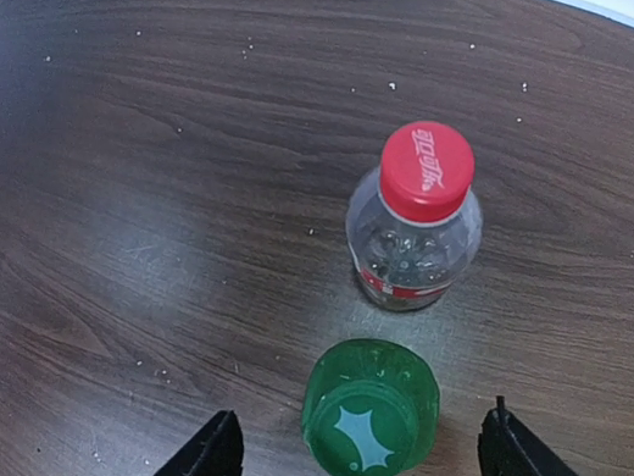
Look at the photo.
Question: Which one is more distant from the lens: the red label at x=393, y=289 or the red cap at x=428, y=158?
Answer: The red label lies farther out.

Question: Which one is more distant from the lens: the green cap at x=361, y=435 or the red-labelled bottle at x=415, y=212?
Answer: The red-labelled bottle lies farther out.

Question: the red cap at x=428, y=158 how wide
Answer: About 2.9cm across.

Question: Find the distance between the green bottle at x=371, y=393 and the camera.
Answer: Around 10.4cm.

